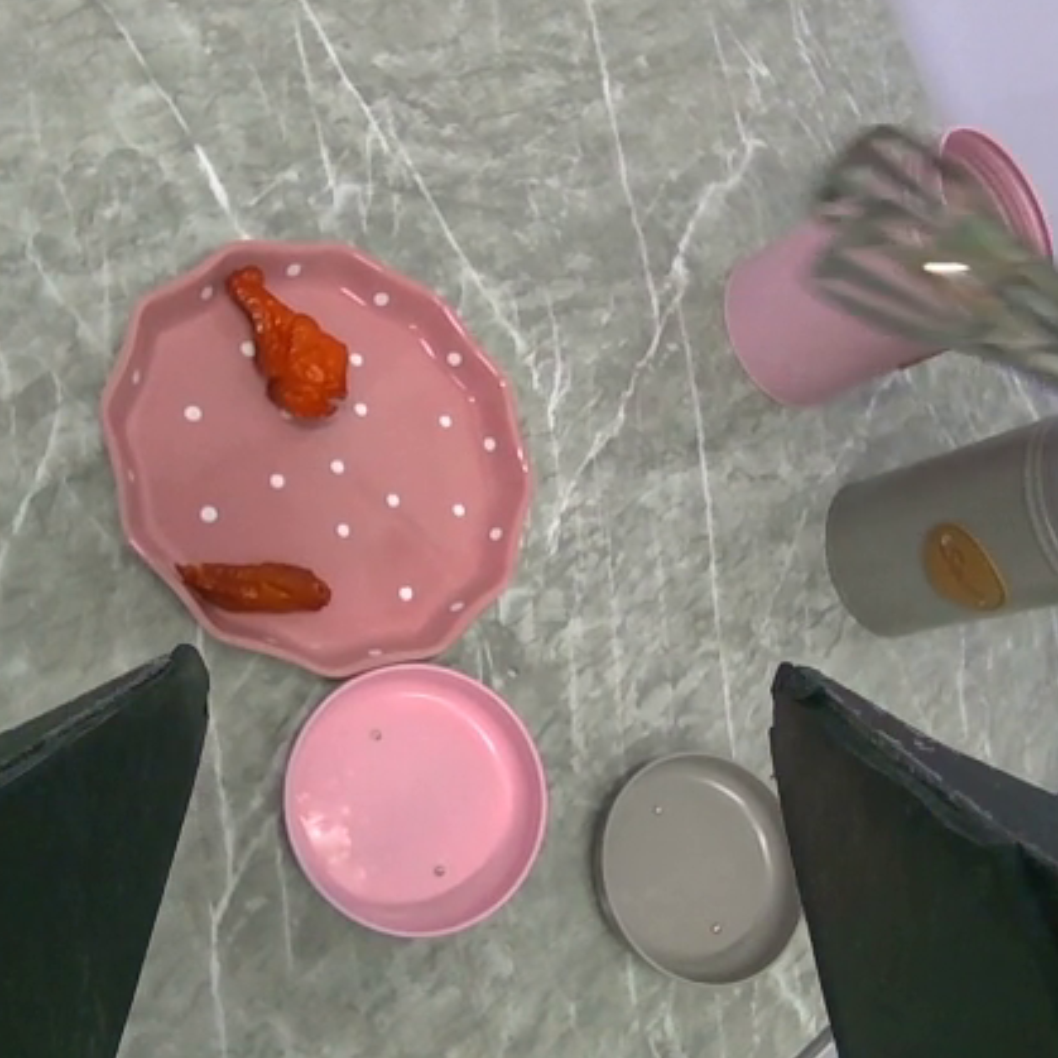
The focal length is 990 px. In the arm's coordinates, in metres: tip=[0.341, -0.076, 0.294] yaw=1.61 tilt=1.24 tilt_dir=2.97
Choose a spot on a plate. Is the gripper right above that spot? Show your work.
Plate: pixel (402, 496)
Going straight down, the gripper lands at: (128, 790)
Error right in the picture ≈ 0.102 m
Error up in the picture ≈ 0.139 m
Picture right, in the arm's axes = (cos(yaw), sin(yaw)) = (cos(1.61), sin(1.61)) = (-0.039, 0.999)
Picture up, in the arm's axes = (-sin(yaw), cos(yaw)) = (-0.999, -0.039)
Move = error right * picture right + error up * picture up = 0.102 * (-0.039, 0.999) + 0.139 * (-0.999, -0.039) = (-0.143, 0.096) m
Goal = tip + move = (0.341, -0.076) + (-0.143, 0.096) = (0.198, 0.020) m
Length of the move = sqrt((-0.143)^2 + 0.096^2) = 0.172 m
Lined up (within 0.02 m)? 0.172 >= 0.02, so no
